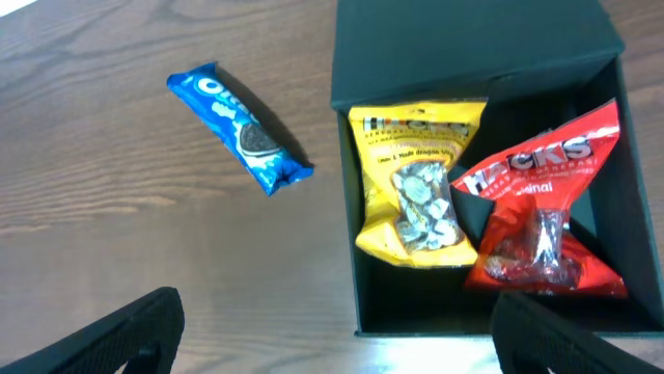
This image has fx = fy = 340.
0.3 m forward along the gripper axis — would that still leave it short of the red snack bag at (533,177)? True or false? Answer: false
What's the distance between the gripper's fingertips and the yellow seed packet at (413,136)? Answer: Close to 0.205 m.
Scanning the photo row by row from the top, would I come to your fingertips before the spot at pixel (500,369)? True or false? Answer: True.
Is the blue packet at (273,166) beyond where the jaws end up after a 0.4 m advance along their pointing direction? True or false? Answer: false
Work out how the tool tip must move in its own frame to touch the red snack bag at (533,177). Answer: Shift 0.143 m to the right, 0.026 m down and 0.148 m forward.
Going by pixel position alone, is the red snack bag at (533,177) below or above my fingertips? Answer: The red snack bag at (533,177) appears above the fingertips in the 2D image.
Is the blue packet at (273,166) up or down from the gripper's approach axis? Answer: In the gripper's own frame, the vertical direction toward the blue packet at (273,166) is down.
